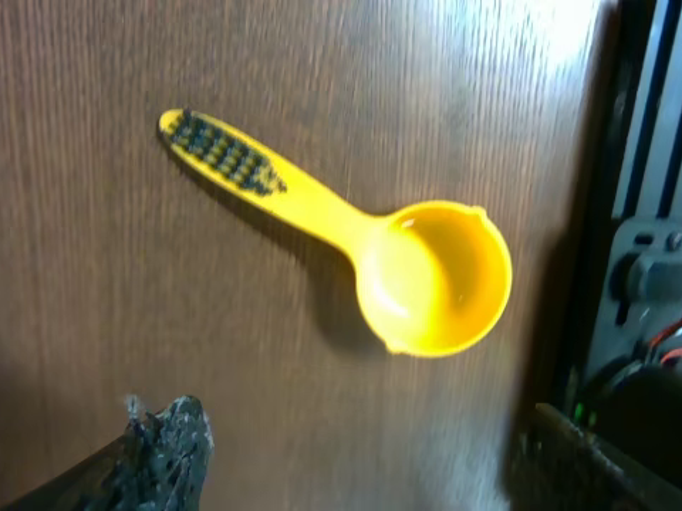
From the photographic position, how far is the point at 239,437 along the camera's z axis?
22.7cm

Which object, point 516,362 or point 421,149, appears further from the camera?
point 516,362

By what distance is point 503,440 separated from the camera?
255mm

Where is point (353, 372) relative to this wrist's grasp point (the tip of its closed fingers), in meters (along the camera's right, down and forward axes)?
(0.001, 0.023, 0.133)

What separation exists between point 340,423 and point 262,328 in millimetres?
66

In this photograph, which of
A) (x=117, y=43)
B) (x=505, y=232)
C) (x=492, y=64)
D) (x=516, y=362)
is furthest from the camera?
(x=516, y=362)

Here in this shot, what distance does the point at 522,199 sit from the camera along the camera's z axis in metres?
0.219

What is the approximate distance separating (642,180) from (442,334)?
119 millimetres

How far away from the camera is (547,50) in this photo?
202mm

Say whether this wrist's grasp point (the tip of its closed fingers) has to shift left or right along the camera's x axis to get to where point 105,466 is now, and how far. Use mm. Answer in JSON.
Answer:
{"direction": "left", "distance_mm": 39}

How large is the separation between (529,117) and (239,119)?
0.130 metres

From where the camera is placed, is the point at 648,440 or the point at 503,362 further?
the point at 503,362

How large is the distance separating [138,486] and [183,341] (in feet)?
0.473

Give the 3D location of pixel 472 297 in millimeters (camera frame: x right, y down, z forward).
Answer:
(59, 19, 204)

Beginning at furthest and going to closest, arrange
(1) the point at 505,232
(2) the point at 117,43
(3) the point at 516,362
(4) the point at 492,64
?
(3) the point at 516,362, (1) the point at 505,232, (4) the point at 492,64, (2) the point at 117,43

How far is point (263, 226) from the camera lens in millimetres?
202

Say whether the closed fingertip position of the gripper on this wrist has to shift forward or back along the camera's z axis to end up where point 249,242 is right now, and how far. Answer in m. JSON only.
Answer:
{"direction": "forward", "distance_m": 0.108}

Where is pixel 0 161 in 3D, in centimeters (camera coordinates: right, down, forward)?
(-12.8, -3.6, 18.1)

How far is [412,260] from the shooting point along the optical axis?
0.703 ft

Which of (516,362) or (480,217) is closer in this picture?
(480,217)

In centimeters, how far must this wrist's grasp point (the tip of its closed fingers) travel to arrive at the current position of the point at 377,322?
10.1

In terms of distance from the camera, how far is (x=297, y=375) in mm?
223

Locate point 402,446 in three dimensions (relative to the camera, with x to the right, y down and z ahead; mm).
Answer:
(33, 102, 244)

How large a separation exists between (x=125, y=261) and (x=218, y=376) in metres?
0.066

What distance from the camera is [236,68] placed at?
18.4 centimetres

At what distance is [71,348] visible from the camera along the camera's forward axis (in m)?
0.203
